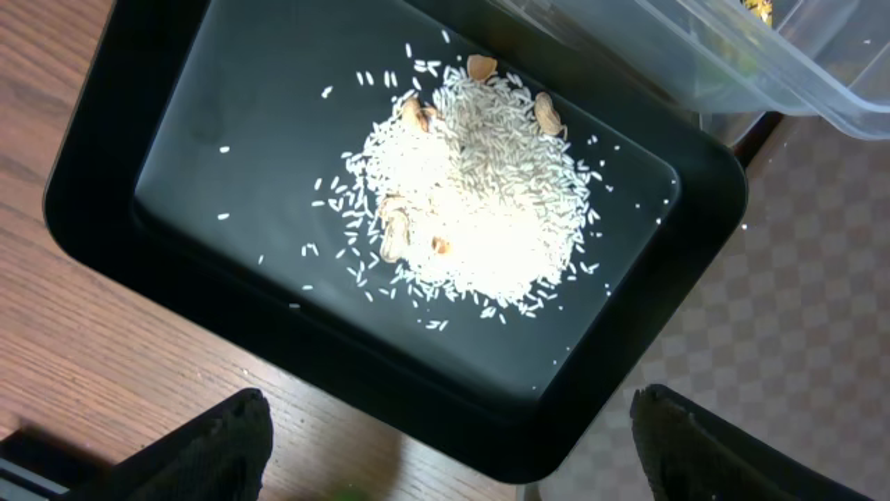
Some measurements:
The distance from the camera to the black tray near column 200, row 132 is 23 centimetres.
